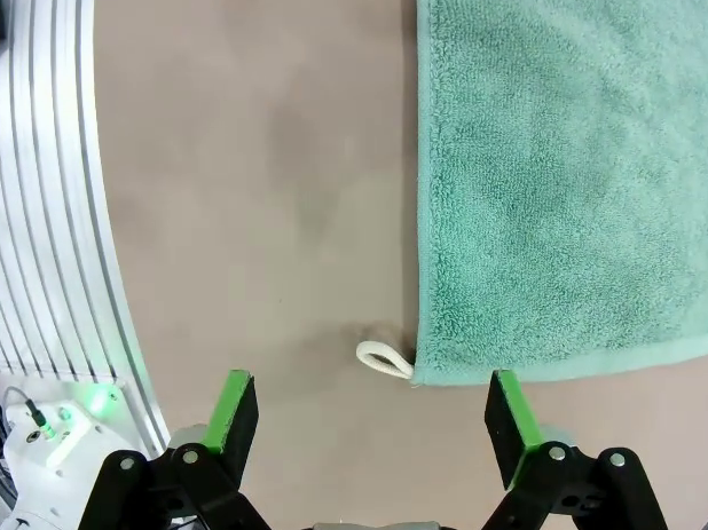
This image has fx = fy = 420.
### Judging from the image, how far is the spot at <207, 285> from the spot at <9, 310>? Give it in inches. A rough figure will do.
14 in

### Estimate how far from the lens the spot at <207, 285> is. Give it in inches. A rough figure will do.
8 in

### What is the direct line distance between the spot at <314, 414> and the spot at <411, 271>? Give it in inches. A rough figure will do.
4 in

